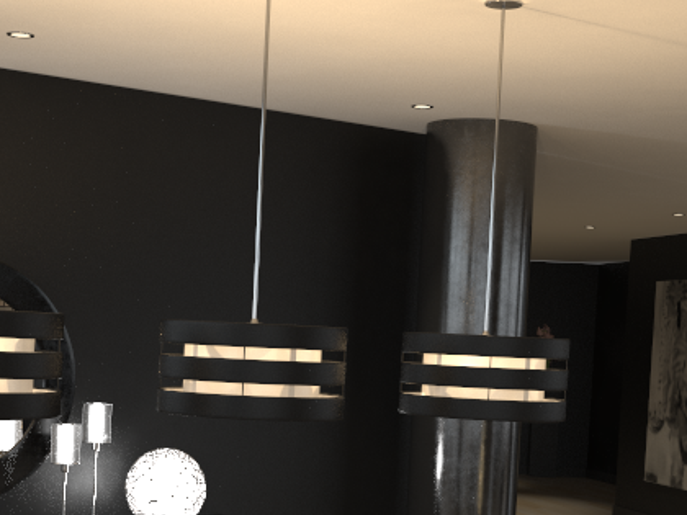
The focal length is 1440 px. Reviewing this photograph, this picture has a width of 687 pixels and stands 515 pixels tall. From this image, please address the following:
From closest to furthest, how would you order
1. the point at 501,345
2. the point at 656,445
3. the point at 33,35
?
the point at 501,345, the point at 33,35, the point at 656,445

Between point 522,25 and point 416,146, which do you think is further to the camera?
point 416,146

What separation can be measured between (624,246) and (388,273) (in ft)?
26.9

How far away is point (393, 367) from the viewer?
756cm

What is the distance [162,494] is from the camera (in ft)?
19.9

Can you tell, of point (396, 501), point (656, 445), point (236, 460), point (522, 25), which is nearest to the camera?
point (522, 25)

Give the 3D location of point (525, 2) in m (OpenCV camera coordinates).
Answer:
(0.57, -0.80, 4.72)

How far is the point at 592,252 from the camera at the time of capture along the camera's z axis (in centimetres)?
1653

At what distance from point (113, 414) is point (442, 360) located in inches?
97.0

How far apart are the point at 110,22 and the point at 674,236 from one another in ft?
29.8

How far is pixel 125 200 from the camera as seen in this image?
6.62 metres

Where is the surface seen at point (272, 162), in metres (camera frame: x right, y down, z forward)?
(-0.35, -0.45, 7.11)

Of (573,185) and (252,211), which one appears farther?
(573,185)

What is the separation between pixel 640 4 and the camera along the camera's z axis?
15.4 feet

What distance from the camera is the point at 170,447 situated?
22.1 ft

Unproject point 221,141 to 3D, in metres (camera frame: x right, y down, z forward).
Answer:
(-0.58, -0.54, 6.94)

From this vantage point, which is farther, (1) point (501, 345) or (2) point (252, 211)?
(2) point (252, 211)

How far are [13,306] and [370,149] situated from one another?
2139 millimetres

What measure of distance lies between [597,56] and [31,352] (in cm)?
285

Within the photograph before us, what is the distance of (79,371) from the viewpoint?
645 cm

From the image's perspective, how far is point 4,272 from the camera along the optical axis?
245 inches

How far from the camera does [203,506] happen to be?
6.83 m

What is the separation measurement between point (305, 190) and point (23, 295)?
1616 millimetres
